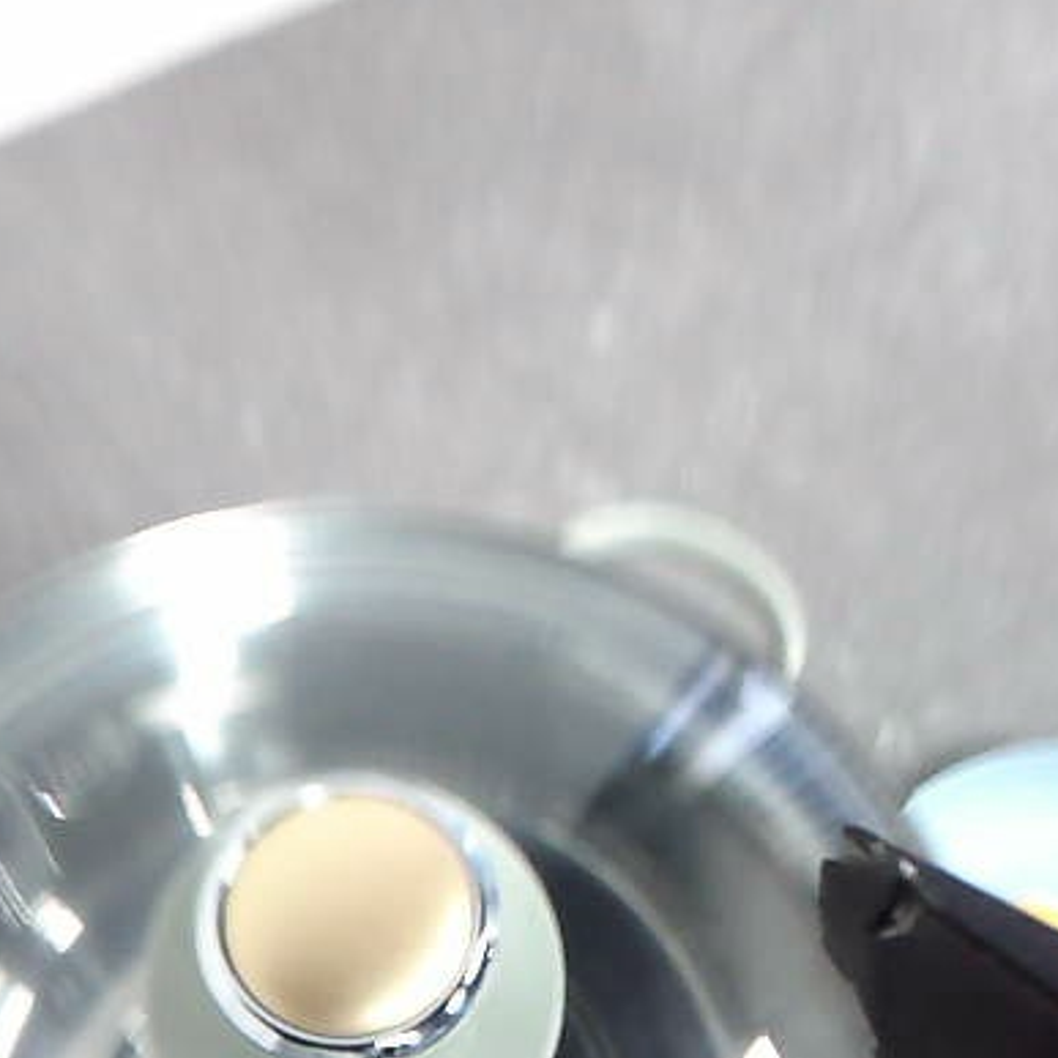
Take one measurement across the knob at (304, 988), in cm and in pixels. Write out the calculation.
Real span ≈ 7.0 cm
Opposite edges: (146, 988), (564, 988)
Span in the image = 564 - 146 = 418 px
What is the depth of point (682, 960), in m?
0.332
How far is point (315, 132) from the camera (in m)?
0.617
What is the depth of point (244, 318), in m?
0.543
